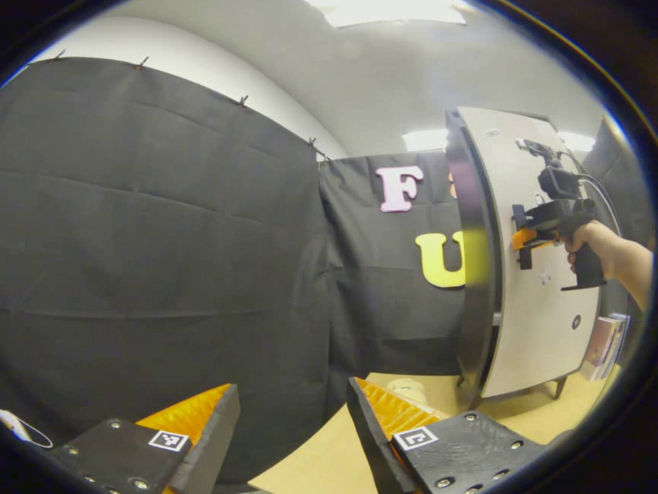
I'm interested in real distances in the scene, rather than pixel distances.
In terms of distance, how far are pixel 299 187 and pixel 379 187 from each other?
0.50 metres

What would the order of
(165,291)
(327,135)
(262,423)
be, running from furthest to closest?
1. (327,135)
2. (262,423)
3. (165,291)

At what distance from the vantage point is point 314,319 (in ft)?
3.79

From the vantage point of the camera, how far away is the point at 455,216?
1.25 m

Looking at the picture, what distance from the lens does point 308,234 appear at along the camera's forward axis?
4.131 feet

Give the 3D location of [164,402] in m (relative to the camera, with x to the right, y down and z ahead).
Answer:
(-0.453, 0.520, 0.440)

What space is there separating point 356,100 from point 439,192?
5.871 ft

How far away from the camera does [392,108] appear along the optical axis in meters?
2.35

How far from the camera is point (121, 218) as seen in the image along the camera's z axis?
462 mm

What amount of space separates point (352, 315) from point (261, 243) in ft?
2.12

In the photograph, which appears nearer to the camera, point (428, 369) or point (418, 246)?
point (428, 369)

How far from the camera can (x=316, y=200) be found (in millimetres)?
1412

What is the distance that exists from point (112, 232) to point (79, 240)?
99 mm

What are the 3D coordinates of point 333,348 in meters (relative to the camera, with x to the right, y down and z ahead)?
(0.041, 0.616, 1.201)

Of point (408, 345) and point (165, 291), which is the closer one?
point (165, 291)

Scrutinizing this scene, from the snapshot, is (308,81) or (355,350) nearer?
(355,350)

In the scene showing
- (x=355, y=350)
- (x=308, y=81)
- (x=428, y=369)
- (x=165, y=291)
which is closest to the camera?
(x=165, y=291)

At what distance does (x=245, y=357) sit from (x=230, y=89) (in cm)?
190.6

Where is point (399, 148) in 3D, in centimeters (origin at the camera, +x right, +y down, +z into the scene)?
(109.1, -161.8, 318.8)

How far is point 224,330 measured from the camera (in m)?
0.70

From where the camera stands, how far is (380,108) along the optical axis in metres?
2.37

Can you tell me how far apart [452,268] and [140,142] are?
1.47 metres

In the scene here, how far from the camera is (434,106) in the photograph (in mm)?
2180
